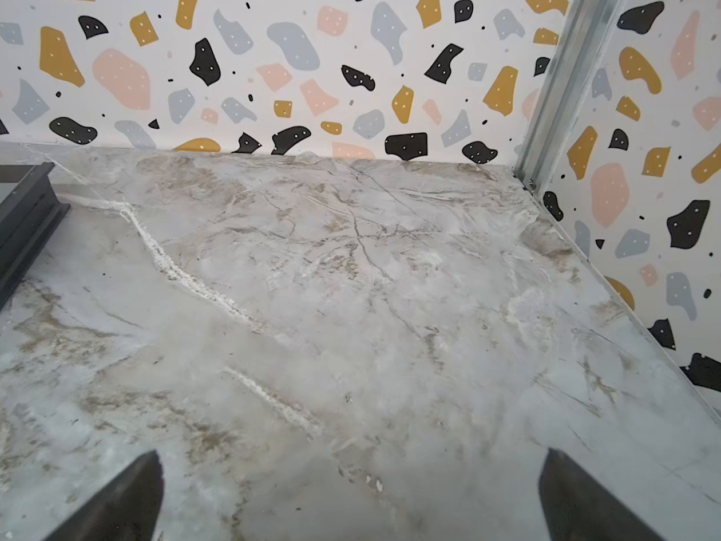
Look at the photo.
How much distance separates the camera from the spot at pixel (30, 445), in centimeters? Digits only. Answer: 18.9
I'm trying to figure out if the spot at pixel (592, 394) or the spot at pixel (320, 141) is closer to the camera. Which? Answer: spot at pixel (592, 394)
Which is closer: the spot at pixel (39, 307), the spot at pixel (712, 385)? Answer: spot at pixel (39, 307)
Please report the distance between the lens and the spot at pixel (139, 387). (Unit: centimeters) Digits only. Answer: 21.7
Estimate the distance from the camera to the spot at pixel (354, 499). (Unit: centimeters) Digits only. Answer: 18.9
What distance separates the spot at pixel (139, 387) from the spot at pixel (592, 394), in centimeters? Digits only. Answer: 27.3
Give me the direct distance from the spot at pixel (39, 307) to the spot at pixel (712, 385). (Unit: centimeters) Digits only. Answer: 50.1
